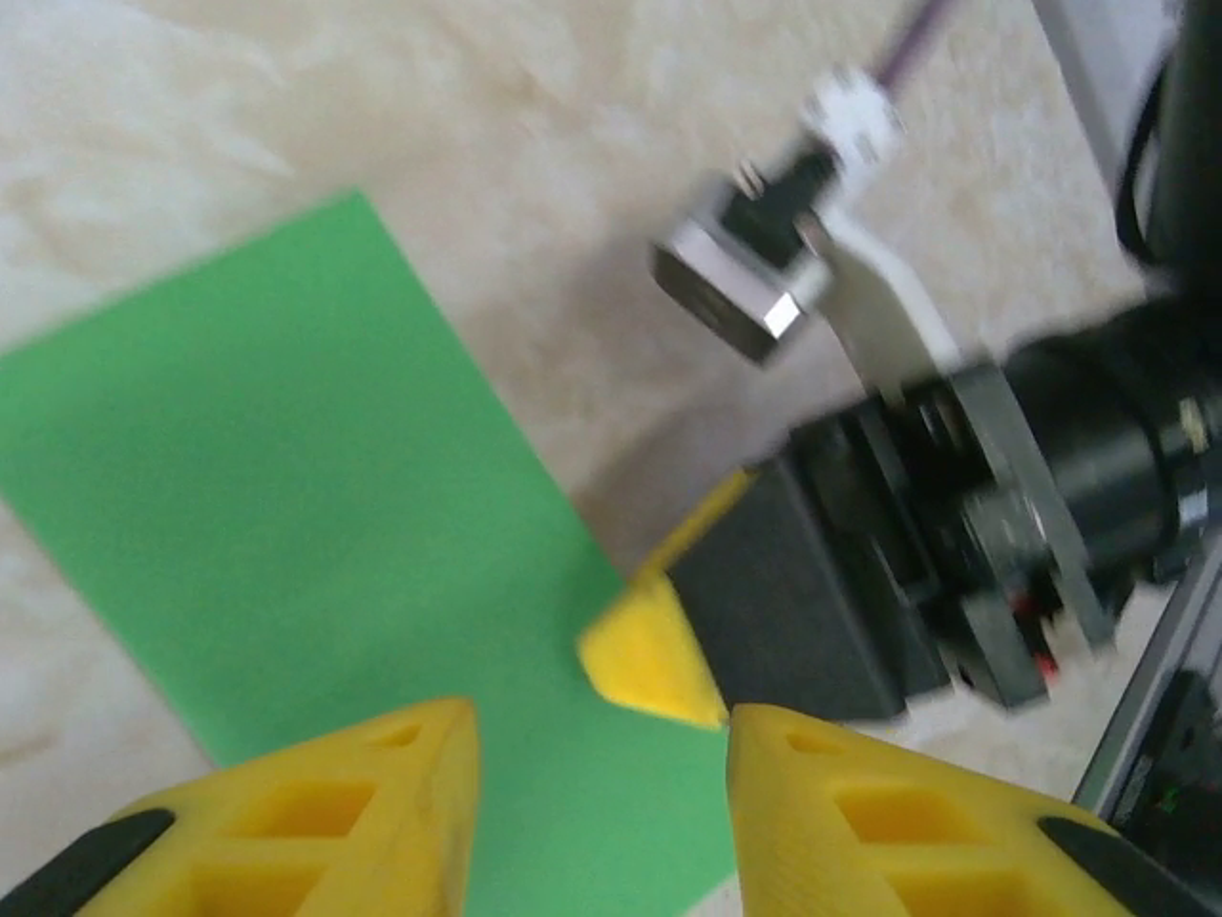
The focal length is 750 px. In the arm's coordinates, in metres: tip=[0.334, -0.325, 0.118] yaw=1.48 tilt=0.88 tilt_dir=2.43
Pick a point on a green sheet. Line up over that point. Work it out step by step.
Green sheet: at (260, 457)
Spot straight below the gripper: (355, 688)
Error right in the image ≈ -0.026 m
Error up in the image ≈ 0.051 m
Image right, in the arm's axes = (cos(yaw), sin(yaw)) = (cos(1.48), sin(1.48)) = (0.091, 0.996)
Image up, in the arm's axes = (-sin(yaw), cos(yaw)) = (-0.996, 0.091)
Move = error right × image right + error up × image up = -0.026 × (0.091, 0.996) + 0.051 × (-0.996, 0.091) = (-0.053, -0.021) m
Goal = tip + move = (0.334, -0.325) + (-0.053, -0.021) = (0.281, -0.346) m
Distance to move = √((-0.053)² + (-0.021)²) = 0.057 m
Lined up to begin with (within 0.02 m)? 0.057 ≥ 0.02, so no
